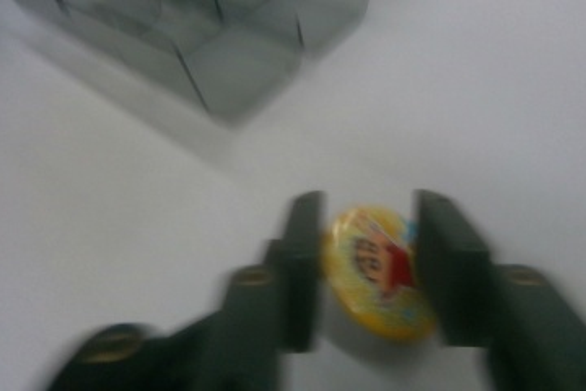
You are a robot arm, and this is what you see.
What length does the round yellow cartoon badge have, in millimetres? Reply in plain English. -> End to end, the round yellow cartoon badge spans about 34mm.
gripper aperture needed for the round yellow cartoon badge, in millimetres? Reply in plain English. -> The real-world width of the round yellow cartoon badge is close to 22mm.
